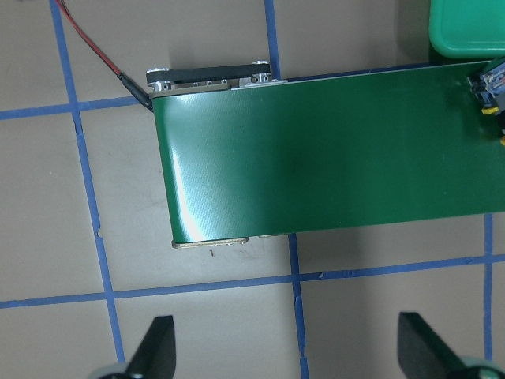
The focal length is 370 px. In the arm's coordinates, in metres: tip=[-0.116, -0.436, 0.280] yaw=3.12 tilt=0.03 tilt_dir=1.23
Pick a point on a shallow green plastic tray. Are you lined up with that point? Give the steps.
Shallow green plastic tray: at (467, 28)
Where the gripper would land: (270, 217)
Offset right in the image ≈ 0.223 m
Offset up in the image ≈ 0.196 m
Image right, in the arm's axes = (cos(yaw), sin(yaw)) = (cos(3.12), sin(3.12)) = (-1.000, 0.022)
Image up, in the arm's axes = (-sin(yaw), cos(yaw)) = (-0.022, -1.000)
Move = offset right * image right + offset up * image up = 0.223 * (-1.000, 0.022) + 0.196 * (-0.022, -1.000) = (-0.227, -0.191) m
New position = tip + move = (-0.116, -0.436) + (-0.227, -0.191) = (-0.343, -0.627) m
Length of the move = sqrt((-0.227)^2 + (-0.191)^2) = 0.297 m
Lined up (within 0.02 m)? 0.297 >= 0.02, so no
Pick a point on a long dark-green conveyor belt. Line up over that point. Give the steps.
Long dark-green conveyor belt: at (395, 146)
Where the gripper would land: (270, 217)
Offset right in the image ≈ 0.125 m
Offset up in the image ≈ 0.069 m
Image right, in the arm's axes = (cos(yaw), sin(yaw)) = (cos(3.12), sin(3.12)) = (-1.000, 0.022)
Image up, in the arm's axes = (-sin(yaw), cos(yaw)) = (-0.022, -1.000)
Move = offset right * image right + offset up * image up = 0.125 * (-1.000, 0.022) + 0.069 * (-0.022, -1.000) = (-0.127, -0.066) m
New position = tip + move = (-0.116, -0.436) + (-0.127, -0.066) = (-0.243, -0.502) m
Length of the move = sqrt((-0.127)^2 + (-0.066)^2) = 0.143 m
Lined up before the move (within 0.02 m)? 0.143 >= 0.02, so no
